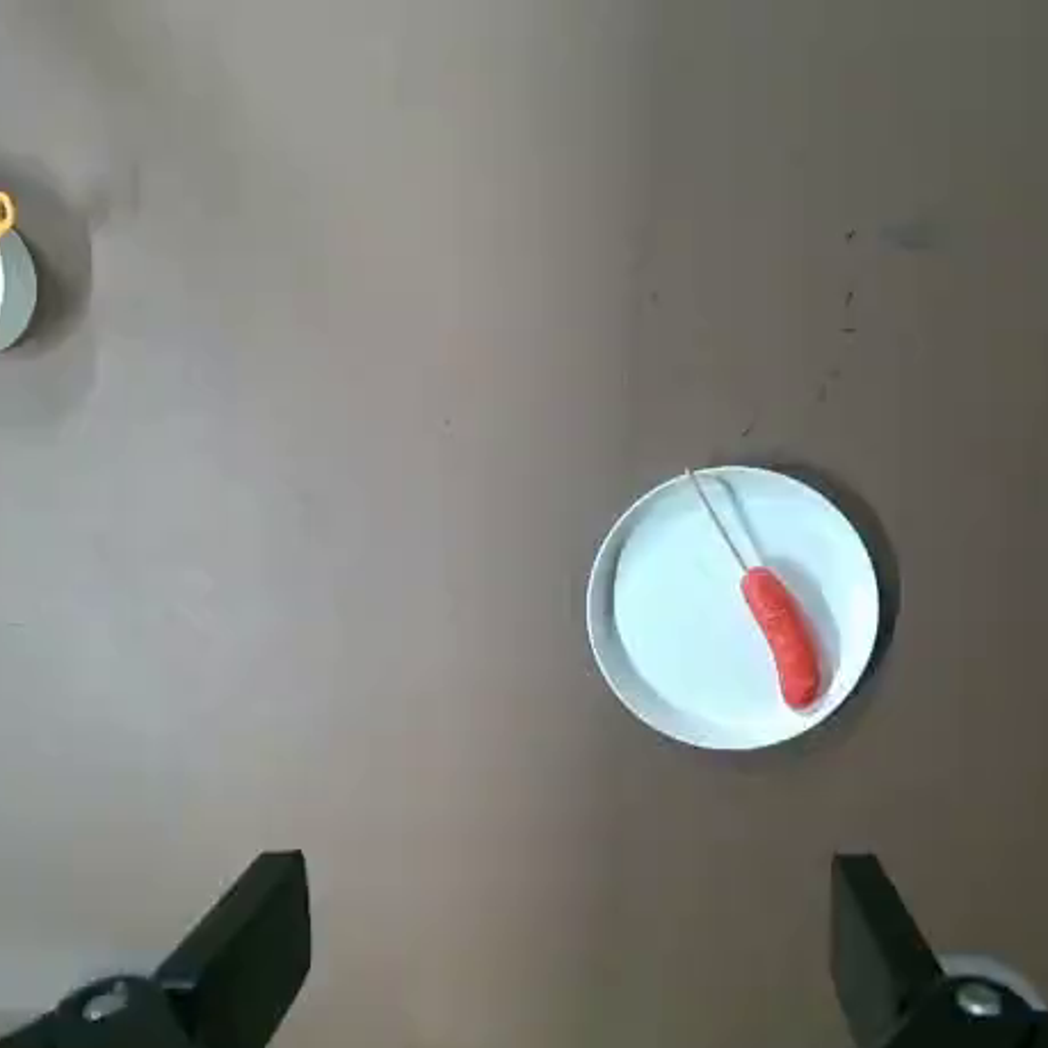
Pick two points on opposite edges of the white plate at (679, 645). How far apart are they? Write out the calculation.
Actual size ≈ 18.3 cm
Edge pixels: (587, 607), (877, 607)
Apparent size = 877 - 587 = 290 px
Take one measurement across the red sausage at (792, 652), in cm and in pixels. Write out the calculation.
Actual size ≈ 9.2 cm
Edge pixels: (759, 567), (811, 701)
Apparent size = √((811 - 759)² + (701 - 567)²) = 144 px
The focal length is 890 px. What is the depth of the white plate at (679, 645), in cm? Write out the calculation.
Distance from the camera = focal length · actual size / apparent size = 890 · 18.3 / 290 = 56.2 cm
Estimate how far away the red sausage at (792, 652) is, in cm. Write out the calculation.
Distance from the camera = focal length · actual size / apparent size = 890 · 9.2 / 144 = 56.9 cm
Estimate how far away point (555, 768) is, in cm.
60.3
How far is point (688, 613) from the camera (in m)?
0.574
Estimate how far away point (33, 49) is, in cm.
55.4
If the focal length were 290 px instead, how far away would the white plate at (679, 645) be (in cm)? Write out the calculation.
Distance from the camera = focal length · actual size / apparent size = 290 · 18.3 / 290 = 18.3 cm
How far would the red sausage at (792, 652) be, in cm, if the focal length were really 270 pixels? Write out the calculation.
Distance from the camera = focal length · actual size / apparent size = 270 · 9.2 / 144 = 17.2 cm
